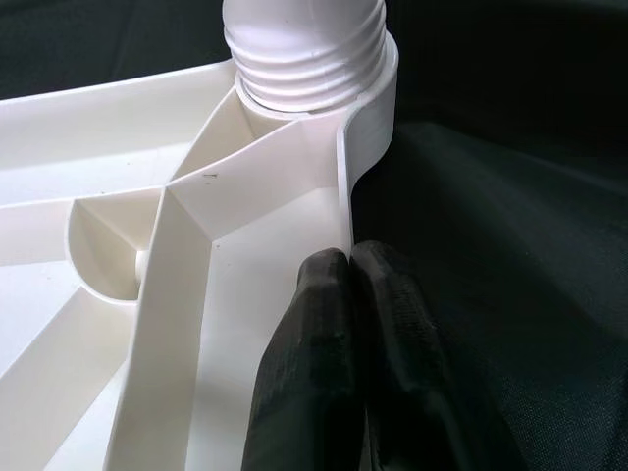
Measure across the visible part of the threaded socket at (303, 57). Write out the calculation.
Physical size ~ 4.6 cm
Endpoints: (233, 57), (381, 57)
Apparent size = 381 - 233 = 148 px
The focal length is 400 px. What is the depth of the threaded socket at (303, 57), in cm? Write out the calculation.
Distance from the camera = focal length * physical size / apparent size = 400 * 4.6 / 148 = 12.4 cm
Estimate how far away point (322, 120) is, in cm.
13.4
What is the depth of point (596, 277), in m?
0.12
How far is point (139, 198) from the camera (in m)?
0.15
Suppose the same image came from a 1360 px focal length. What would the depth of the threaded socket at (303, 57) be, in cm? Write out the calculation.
Distance from the camera = focal length * physical size / apparent size = 1360 * 4.6 / 148 = 42.3 cm
